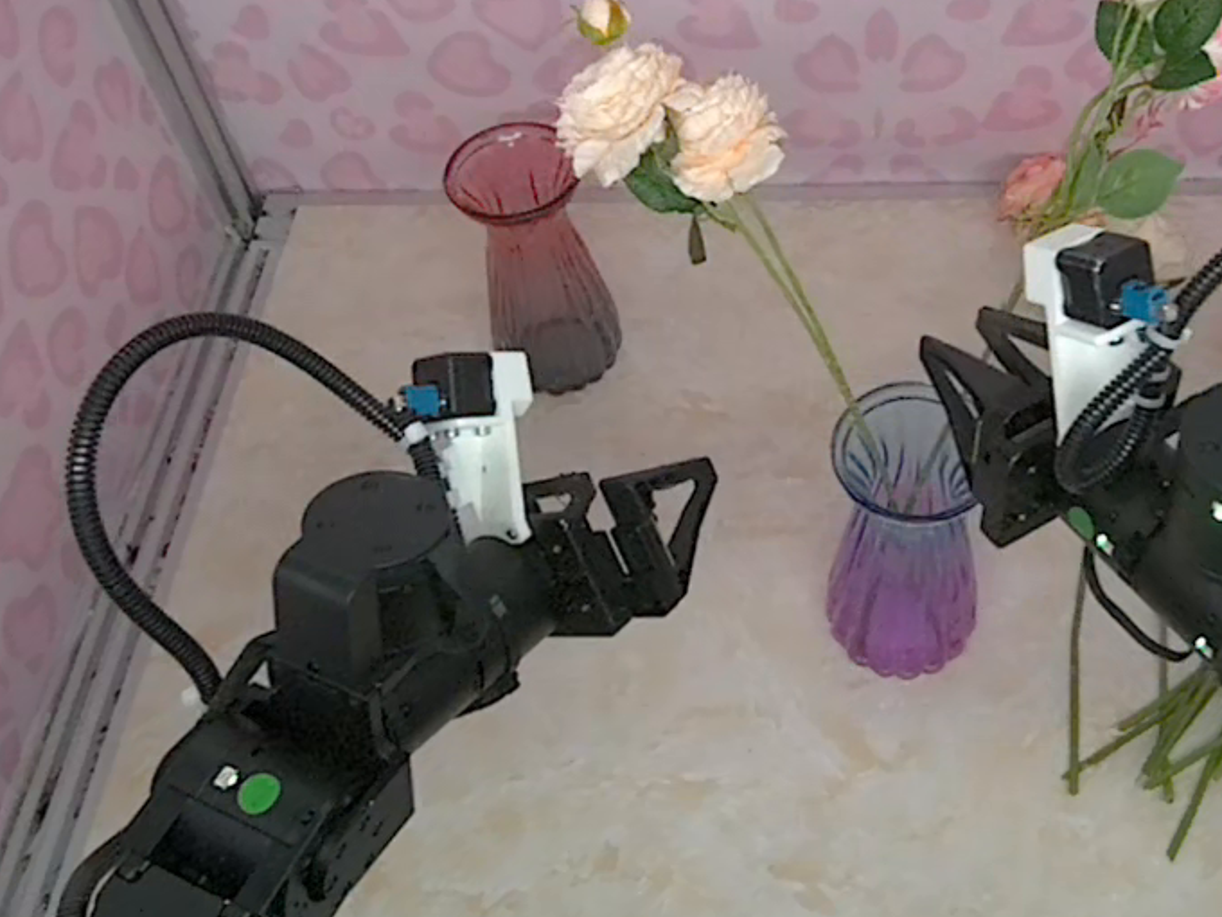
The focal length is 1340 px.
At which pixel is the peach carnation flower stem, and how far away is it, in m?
(690, 150), 0.705 m
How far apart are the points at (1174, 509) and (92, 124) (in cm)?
91.0
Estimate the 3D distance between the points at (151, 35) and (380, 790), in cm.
79.5
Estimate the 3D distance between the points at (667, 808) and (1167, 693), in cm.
34.6
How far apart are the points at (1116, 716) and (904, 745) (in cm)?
14.6
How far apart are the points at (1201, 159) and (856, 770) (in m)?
0.667
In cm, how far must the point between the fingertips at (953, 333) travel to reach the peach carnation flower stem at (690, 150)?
16.9
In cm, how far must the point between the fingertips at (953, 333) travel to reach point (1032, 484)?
10.7
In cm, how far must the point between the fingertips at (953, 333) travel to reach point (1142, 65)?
18.3
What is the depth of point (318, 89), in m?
1.180
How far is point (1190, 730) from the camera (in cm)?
90.3
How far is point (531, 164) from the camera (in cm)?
98.7
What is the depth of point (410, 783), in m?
0.542
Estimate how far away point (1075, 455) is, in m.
0.542
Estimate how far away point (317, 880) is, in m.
0.502
